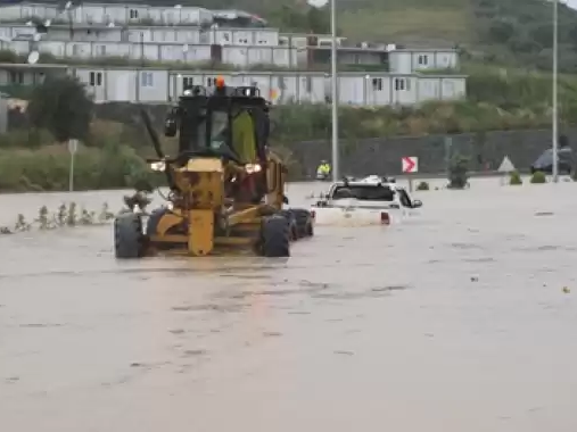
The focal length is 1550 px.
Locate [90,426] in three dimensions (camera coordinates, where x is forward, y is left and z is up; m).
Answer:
(10.64, 1.36, -1.45)

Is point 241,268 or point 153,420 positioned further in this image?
point 241,268

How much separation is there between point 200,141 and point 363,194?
9851 millimetres

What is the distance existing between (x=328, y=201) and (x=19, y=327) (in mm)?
19714

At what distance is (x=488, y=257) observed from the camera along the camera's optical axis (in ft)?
91.0

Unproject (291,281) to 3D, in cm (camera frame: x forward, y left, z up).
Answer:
(2188, -5, -92)

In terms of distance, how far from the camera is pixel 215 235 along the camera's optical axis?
25384 mm

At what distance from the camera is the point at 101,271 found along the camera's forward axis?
24.0 meters

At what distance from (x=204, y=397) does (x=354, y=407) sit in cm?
128

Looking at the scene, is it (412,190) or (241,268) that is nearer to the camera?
(241,268)

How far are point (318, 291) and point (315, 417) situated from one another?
9474mm

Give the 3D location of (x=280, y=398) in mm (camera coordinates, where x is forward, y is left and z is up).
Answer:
(11758, 60, -1386)

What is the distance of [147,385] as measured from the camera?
40.7 ft

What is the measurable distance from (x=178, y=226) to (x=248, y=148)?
284 centimetres

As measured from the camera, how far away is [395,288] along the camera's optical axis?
834 inches

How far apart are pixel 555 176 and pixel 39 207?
27.7m

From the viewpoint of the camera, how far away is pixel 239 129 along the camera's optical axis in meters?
27.2

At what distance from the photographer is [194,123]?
26943 millimetres

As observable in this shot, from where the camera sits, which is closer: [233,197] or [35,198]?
[233,197]

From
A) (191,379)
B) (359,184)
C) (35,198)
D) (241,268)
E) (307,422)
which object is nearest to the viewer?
(307,422)

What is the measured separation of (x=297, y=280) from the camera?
22.1 m

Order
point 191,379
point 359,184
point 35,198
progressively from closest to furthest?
point 191,379 → point 359,184 → point 35,198

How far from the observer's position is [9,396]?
12.0 m
